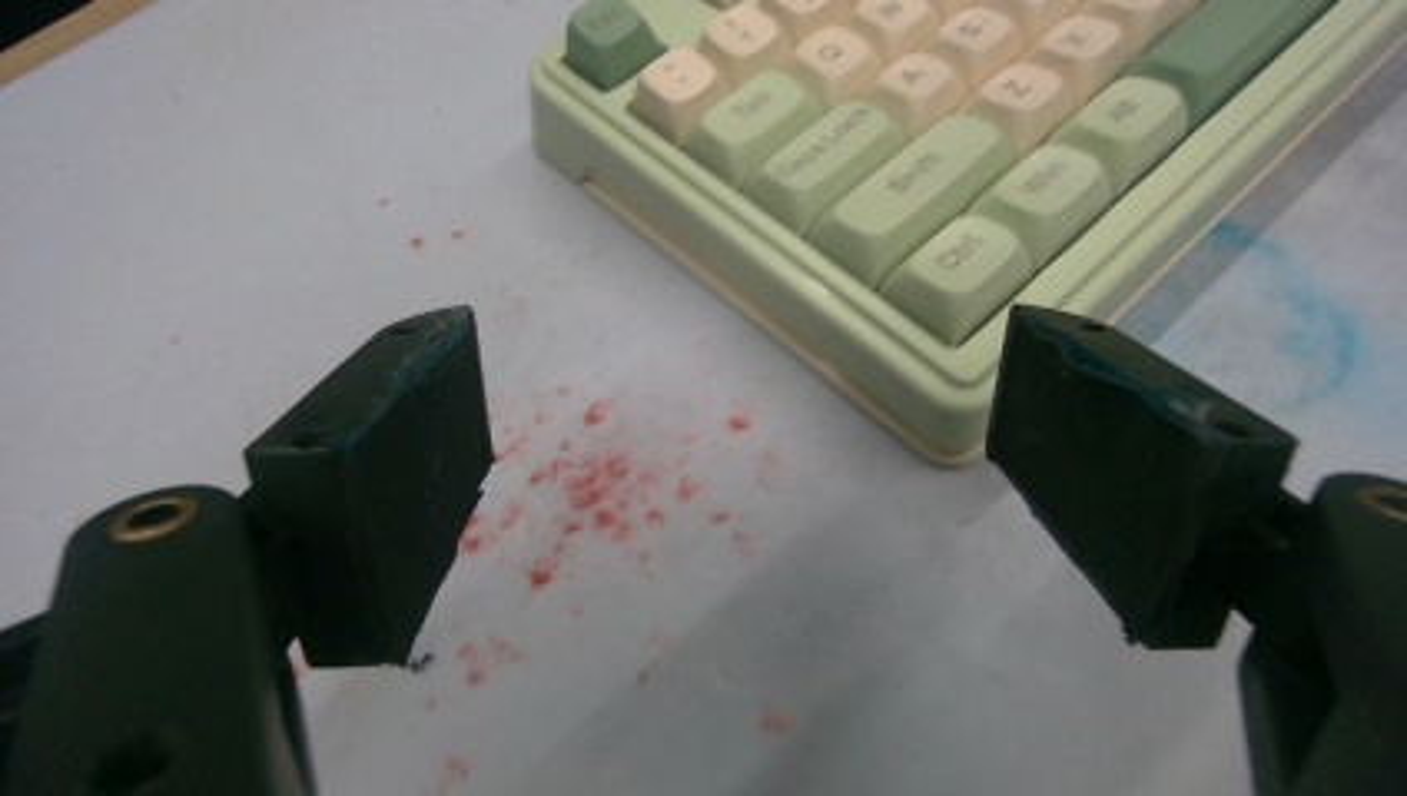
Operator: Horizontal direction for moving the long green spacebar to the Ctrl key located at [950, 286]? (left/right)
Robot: Left
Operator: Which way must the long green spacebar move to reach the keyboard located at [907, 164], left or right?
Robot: Left
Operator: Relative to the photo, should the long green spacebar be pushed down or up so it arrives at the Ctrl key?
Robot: Down
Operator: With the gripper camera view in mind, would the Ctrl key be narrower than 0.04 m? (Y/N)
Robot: Y
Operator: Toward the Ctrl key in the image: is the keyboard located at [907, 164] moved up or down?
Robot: Down
